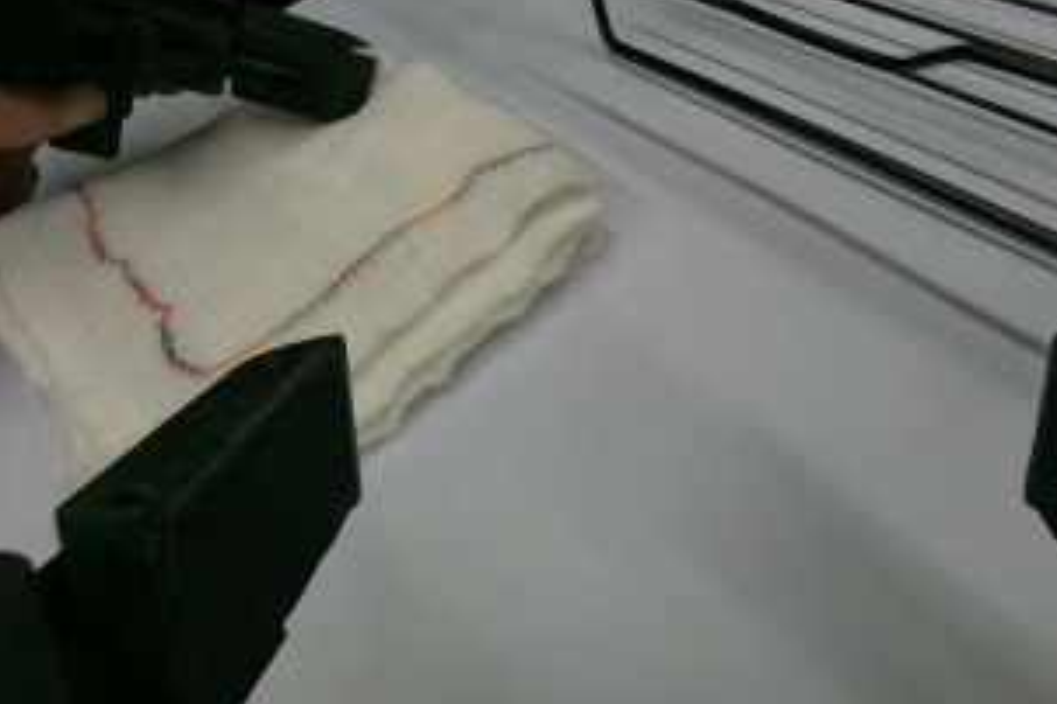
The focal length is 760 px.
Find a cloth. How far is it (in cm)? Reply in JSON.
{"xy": [383, 229], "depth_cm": 20.6}
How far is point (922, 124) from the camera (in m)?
0.210
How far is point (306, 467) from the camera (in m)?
0.079
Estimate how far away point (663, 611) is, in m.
0.144
